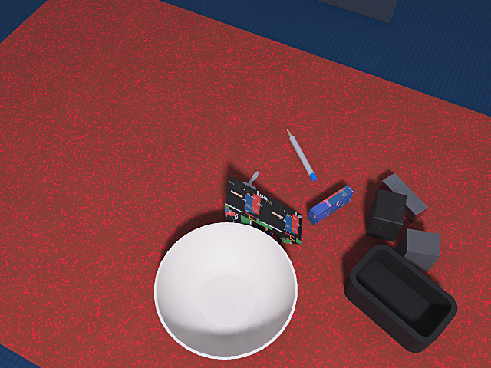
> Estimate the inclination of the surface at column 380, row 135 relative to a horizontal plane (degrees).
about 0 deg
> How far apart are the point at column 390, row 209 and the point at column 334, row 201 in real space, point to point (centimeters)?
about 7.7 centimeters
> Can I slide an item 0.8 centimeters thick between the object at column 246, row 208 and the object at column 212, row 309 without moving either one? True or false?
false
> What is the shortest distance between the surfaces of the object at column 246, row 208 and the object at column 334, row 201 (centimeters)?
about 0.8 centimeters
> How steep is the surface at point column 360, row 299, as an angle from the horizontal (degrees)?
about 90 deg
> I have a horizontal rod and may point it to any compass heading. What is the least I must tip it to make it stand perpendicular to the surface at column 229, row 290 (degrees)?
about 90 deg
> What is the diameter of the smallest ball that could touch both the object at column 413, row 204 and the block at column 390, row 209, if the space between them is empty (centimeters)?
about 0.6 centimeters
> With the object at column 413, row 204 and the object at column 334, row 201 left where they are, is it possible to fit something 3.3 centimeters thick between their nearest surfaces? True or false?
true
